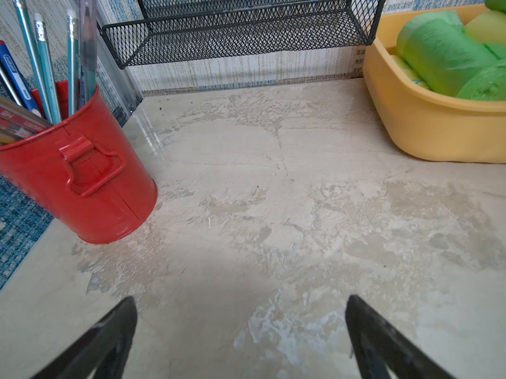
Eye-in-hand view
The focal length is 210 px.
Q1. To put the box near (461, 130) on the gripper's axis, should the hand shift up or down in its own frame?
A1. The gripper should go up.

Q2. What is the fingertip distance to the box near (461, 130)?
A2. The box near (461, 130) is 21.7 centimeters away.

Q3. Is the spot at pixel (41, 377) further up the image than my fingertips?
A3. No.

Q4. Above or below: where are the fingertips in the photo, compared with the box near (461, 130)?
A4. The fingertips appear below the box near (461, 130) in the photo.

